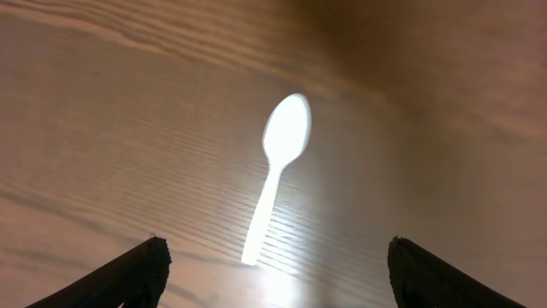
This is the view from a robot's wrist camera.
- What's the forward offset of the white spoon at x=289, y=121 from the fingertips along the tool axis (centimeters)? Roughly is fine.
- ~16 centimeters.
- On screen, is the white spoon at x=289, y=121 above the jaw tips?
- Yes.
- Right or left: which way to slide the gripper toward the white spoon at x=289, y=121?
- Right.
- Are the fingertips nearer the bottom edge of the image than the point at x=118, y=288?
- No.
